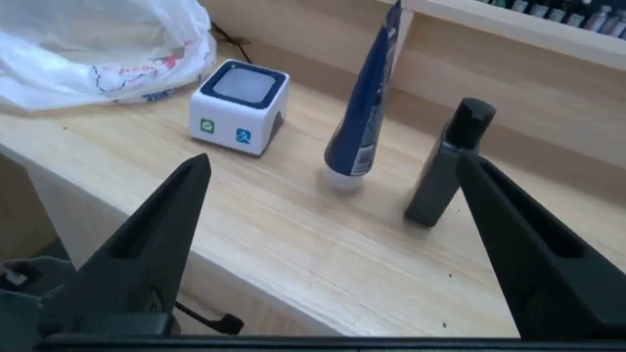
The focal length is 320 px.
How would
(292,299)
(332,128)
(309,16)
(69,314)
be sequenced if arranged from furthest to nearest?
(309,16) > (332,128) > (292,299) > (69,314)

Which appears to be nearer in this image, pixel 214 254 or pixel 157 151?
pixel 214 254

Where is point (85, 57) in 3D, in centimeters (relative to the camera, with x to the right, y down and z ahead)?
(-37.1, -19.5, 51.5)

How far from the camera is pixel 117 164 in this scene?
0.35 meters

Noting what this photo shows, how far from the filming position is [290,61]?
642mm

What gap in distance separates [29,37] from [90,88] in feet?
0.60

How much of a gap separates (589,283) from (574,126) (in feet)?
1.99

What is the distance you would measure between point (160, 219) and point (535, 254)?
97 mm

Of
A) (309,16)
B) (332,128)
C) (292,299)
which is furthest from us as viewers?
(309,16)

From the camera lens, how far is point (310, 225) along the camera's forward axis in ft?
1.08

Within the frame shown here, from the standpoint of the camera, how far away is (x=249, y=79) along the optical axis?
1.357ft

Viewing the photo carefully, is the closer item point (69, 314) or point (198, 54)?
point (69, 314)

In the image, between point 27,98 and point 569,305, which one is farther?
point 27,98

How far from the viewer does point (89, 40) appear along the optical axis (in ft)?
1.78

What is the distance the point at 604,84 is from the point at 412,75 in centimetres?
28.4

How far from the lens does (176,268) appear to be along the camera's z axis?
9.0 centimetres

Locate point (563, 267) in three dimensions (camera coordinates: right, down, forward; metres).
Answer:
(0.057, 0.021, 0.072)

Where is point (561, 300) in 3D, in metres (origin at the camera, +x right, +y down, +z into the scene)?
(0.055, 0.027, 0.070)

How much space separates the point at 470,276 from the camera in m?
0.32

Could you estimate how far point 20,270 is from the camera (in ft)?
3.87

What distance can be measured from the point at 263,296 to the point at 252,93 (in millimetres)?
240

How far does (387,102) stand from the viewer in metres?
0.58

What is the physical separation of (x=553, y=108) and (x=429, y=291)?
432 millimetres
